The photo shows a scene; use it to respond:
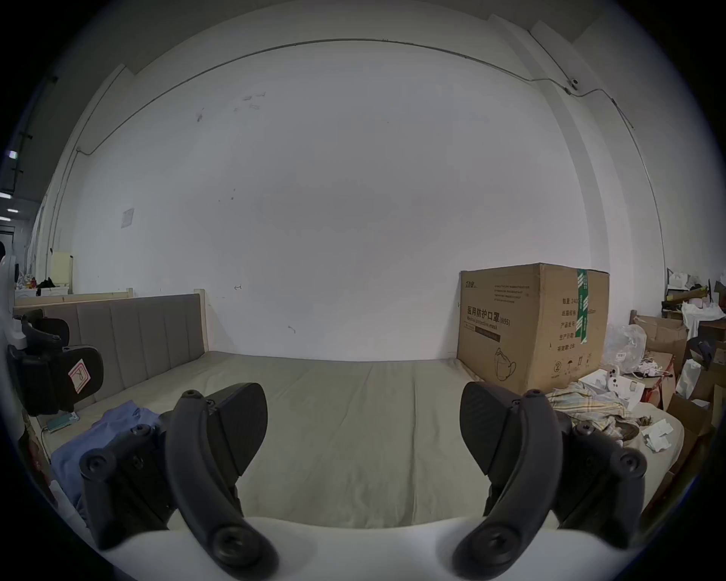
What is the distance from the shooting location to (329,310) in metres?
1.112

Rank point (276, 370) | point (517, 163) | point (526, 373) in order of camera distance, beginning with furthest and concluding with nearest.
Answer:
point (517, 163) → point (276, 370) → point (526, 373)

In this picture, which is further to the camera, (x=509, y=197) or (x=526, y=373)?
(x=509, y=197)

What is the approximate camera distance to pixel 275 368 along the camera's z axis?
947 mm

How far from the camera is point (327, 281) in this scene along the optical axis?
110.7cm

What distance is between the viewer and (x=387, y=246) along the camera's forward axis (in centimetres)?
110.4

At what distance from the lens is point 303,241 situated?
3.607 feet

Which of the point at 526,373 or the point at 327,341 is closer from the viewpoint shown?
the point at 526,373

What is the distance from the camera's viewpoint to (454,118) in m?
1.058

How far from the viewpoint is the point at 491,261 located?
1.106m

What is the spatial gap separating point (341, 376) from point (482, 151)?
1561 mm

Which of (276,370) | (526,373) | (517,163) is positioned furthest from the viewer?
(517,163)

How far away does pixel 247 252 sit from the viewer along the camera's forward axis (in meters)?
1.097

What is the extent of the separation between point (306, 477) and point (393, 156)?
1.424 meters

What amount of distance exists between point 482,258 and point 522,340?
2.080 feet

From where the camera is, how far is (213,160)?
107.0 cm

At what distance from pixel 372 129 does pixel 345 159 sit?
275 mm

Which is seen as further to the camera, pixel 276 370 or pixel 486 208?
pixel 486 208

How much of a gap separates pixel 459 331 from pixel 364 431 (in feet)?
2.717

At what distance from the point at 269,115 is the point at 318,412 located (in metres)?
1.739

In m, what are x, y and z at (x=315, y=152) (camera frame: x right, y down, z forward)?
(-0.281, -0.818, 1.082)

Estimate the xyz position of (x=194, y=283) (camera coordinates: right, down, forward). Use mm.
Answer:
(-1074, -47, 1094)

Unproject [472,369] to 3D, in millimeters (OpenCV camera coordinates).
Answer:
(544, 393, 939)
